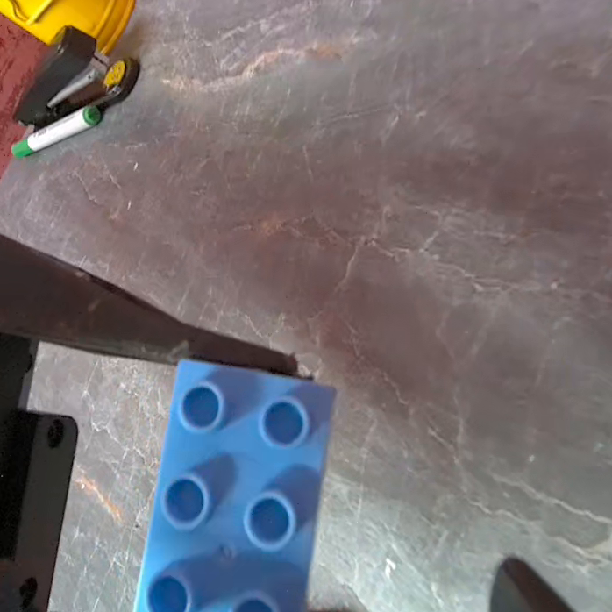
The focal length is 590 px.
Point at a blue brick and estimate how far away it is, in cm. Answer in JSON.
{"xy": [232, 547], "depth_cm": 10.7}
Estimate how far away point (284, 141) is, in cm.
32.8
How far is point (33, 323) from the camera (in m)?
0.127
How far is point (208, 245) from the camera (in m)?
0.344
